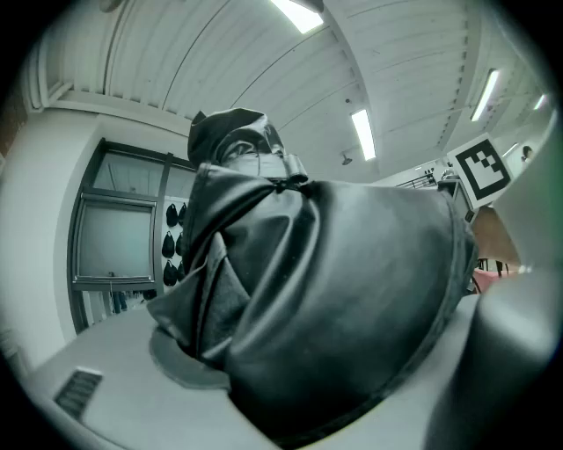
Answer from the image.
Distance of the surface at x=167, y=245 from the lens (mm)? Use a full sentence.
Measured from the camera, the surface at x=167, y=245 is 1117 millimeters away.

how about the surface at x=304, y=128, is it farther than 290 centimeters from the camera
No

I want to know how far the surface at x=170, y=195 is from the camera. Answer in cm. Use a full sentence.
From where the picture was taken, the surface at x=170, y=195 is about 134.2 centimeters away.

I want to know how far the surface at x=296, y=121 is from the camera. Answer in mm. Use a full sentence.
The surface at x=296, y=121 appears at a camera distance of 1562 millimeters.

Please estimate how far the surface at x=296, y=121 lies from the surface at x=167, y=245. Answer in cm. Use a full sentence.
Taking depth into account, the surface at x=296, y=121 and the surface at x=167, y=245 are 220.6 centimeters apart.

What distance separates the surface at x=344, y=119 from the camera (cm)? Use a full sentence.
In camera coordinates, the surface at x=344, y=119 has a depth of 153.1 centimeters.

